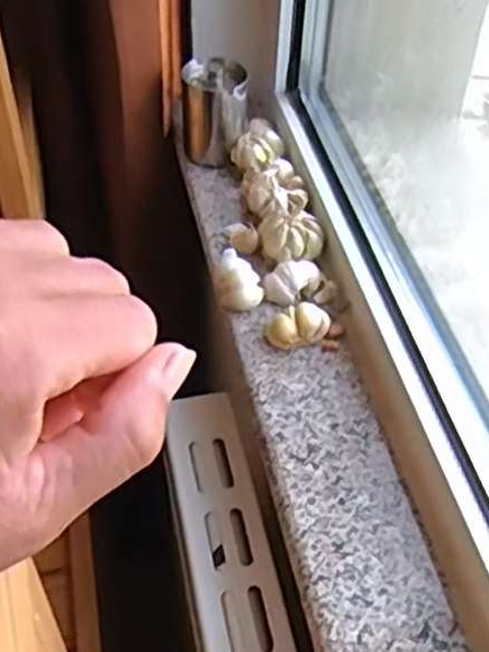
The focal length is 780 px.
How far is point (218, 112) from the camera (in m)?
0.723
